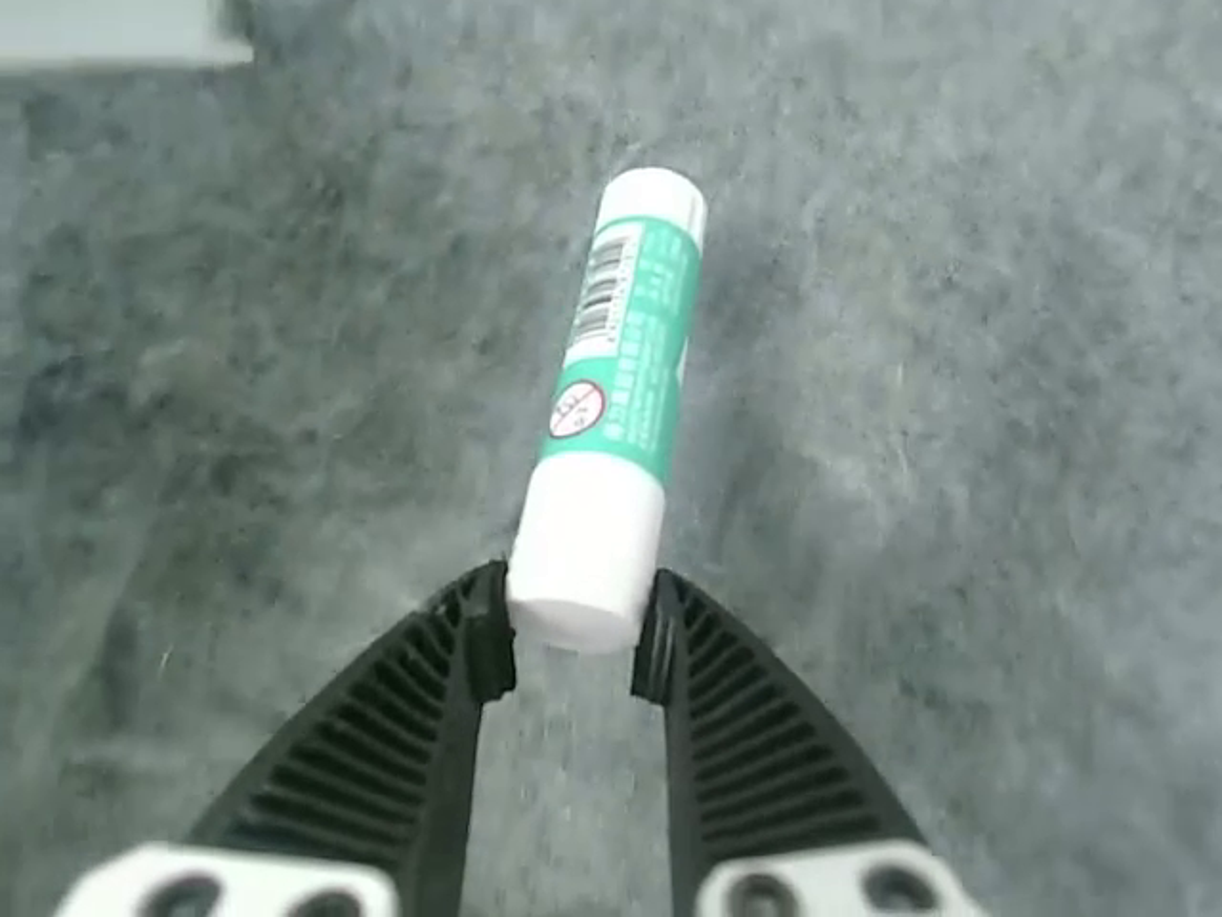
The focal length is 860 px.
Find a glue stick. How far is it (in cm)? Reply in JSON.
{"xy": [583, 558], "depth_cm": 12.9}
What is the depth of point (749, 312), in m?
0.211
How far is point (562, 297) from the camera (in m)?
0.206
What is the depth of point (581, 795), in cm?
18.7
